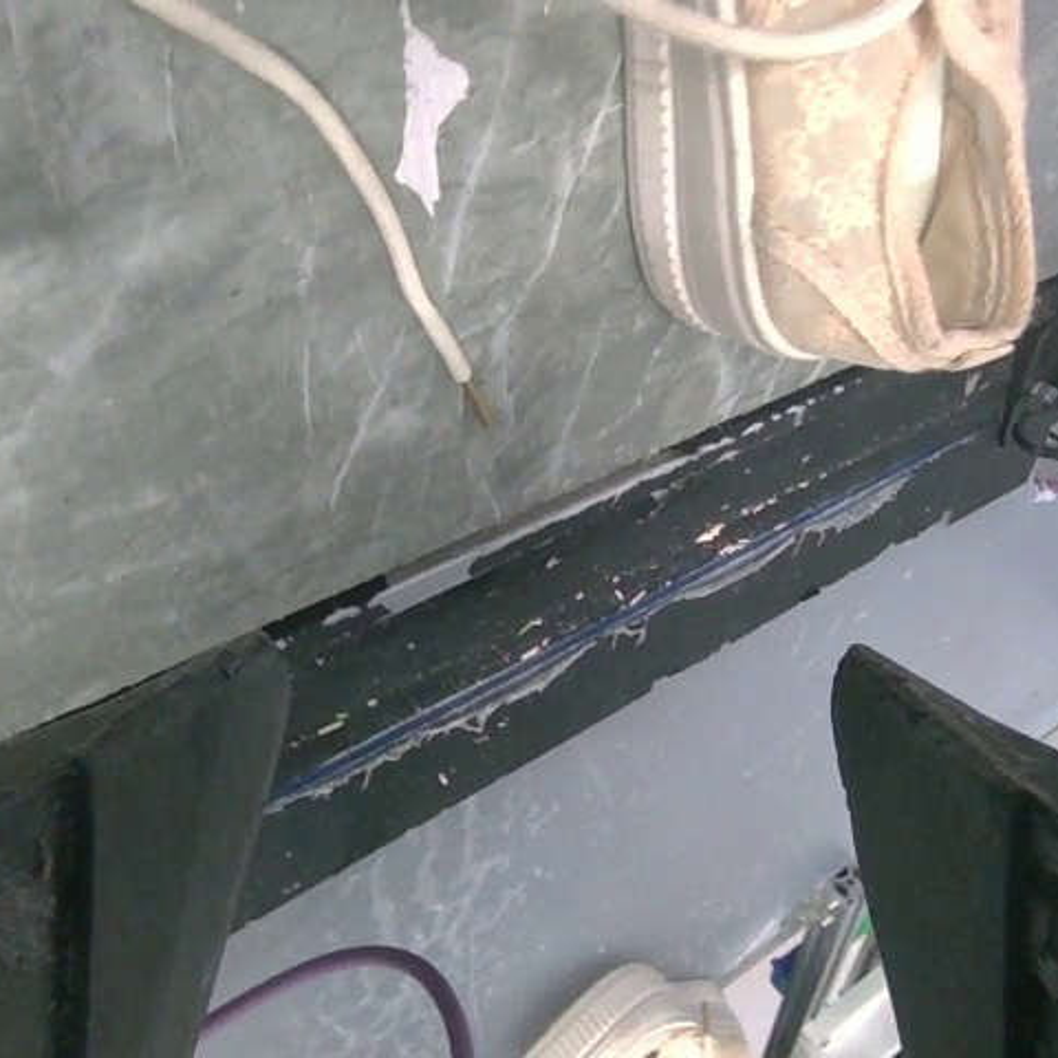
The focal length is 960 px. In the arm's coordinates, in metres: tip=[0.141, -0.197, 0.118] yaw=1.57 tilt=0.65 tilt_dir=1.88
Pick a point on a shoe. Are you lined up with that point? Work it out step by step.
Shoe: at (827, 111)
Where the gripper would land if lowered straight down: (280, 347)
Gap right in the picture ≈ 0.103 m
Gap up in the picture ≈ 0.051 m
Picture right, in the arm's axes = (cos(yaw), sin(yaw)) = (cos(1.57), sin(1.57)) = (0.001, 1.000)
Picture up, in the arm's axes = (-sin(yaw), cos(yaw)) = (-1.000, 0.001)
Move = gap right × picture right + gap up × picture up = 0.103 × (0.001, 1.000) + 0.051 × (-1.000, 0.001) = (-0.051, 0.103) m
Target = tip + move = (0.141, -0.197) + (-0.051, 0.103) = (0.090, -0.094) m
Distance to move = √((-0.051)² + 0.103²) = 0.115 m
Lined up (within 0.02 m)? 0.115 ≥ 0.02, so no
